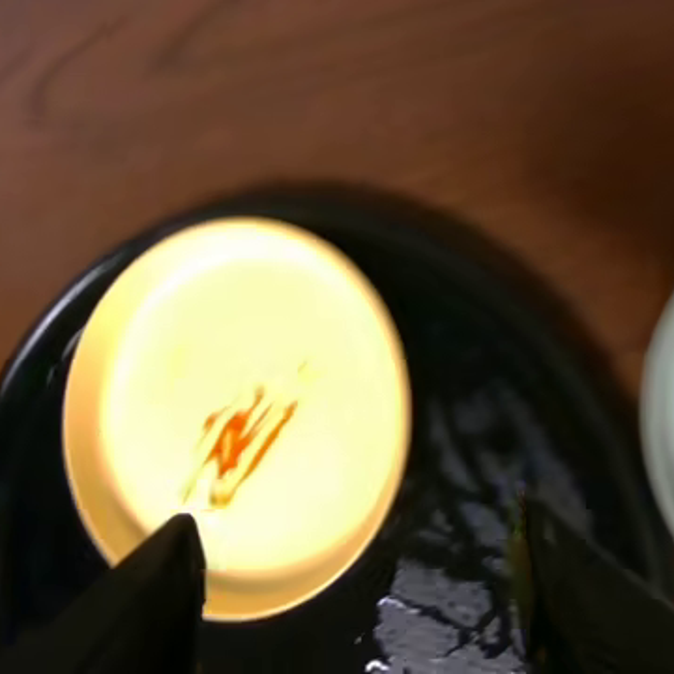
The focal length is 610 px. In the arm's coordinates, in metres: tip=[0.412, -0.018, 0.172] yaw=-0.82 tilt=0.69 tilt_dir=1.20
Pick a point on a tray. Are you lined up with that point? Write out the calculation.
Tray: pixel (487, 470)
Going straight down, the gripper lands at: (485, 488)
Error right in the picture ~ 0.001 m
Error up in the picture ~ 0.007 m
Picture right, in the arm's axes = (cos(yaw), sin(yaw)) = (cos(-0.82), sin(-0.82)) = (0.682, -0.731)
Picture up, in the arm's axes = (-sin(yaw), cos(yaw)) = (0.731, 0.682)
Move = error right * picture right + error up * picture up = 0.001 * (0.682, -0.731) + 0.007 * (0.731, 0.682) = (0.006, 0.004) m
Target = tip + move = (0.412, -0.018) + (0.006, 0.004) = (0.418, -0.014) m
Length of the move = sqrt(0.006**2 + 0.004**2) = 0.007 m
Lined up (within 0.02 m)? 0.007 < 0.02, so yes
